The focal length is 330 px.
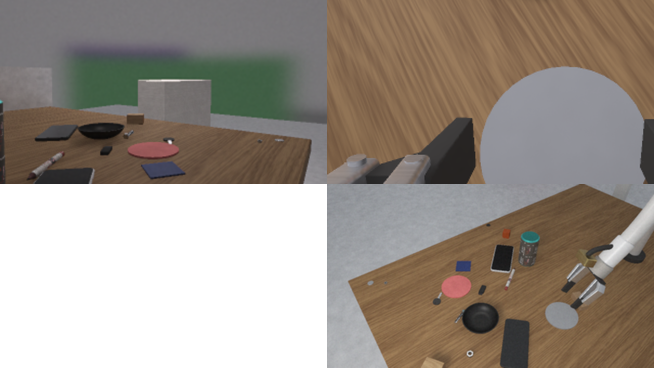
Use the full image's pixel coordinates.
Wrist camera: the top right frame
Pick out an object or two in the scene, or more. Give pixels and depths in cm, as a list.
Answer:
- coaster (563, 151): 18.8 cm

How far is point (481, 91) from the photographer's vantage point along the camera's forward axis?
22.3 centimetres

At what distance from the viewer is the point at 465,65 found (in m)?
0.233

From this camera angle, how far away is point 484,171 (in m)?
0.202

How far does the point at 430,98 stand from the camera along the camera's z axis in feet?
0.769

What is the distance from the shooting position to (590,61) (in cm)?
20.2

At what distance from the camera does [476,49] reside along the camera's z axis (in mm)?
233

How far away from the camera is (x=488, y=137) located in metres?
0.207
